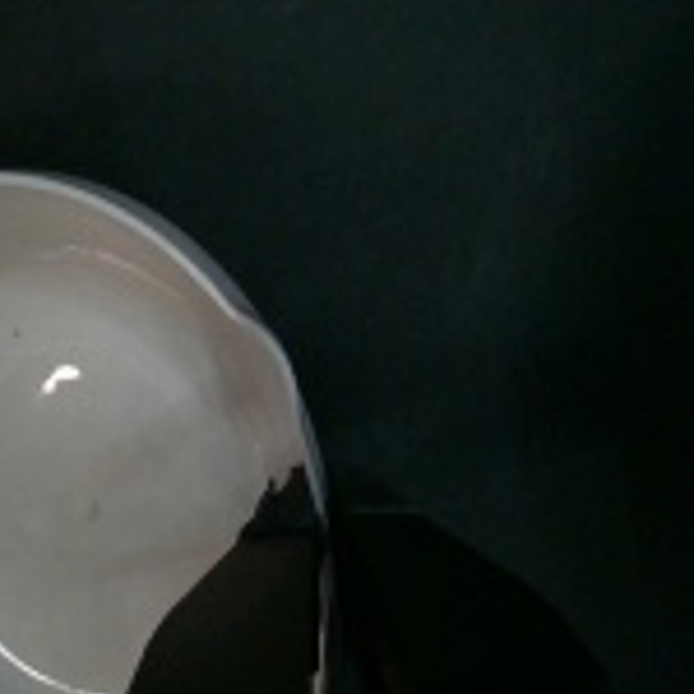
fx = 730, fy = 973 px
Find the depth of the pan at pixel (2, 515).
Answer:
14.7 cm
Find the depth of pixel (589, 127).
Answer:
17.3 cm
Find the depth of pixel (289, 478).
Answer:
13.1 cm
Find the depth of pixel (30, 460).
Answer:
14.6 cm
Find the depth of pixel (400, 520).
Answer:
11.3 cm
